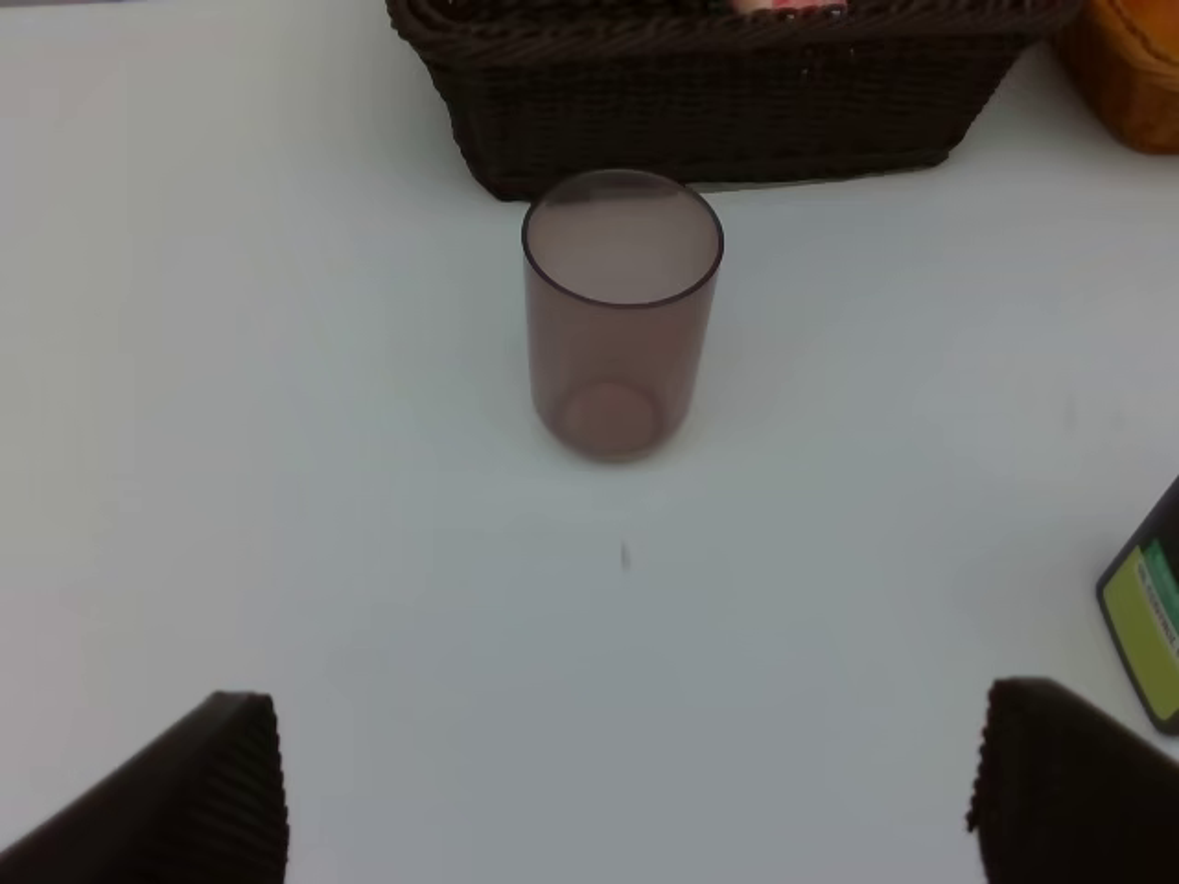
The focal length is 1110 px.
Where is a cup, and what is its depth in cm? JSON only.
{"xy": [623, 247], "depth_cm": 39.9}
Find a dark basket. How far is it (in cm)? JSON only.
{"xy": [686, 91], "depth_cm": 47.4}
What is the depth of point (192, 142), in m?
0.54
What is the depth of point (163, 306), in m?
0.47
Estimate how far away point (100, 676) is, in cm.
37.1
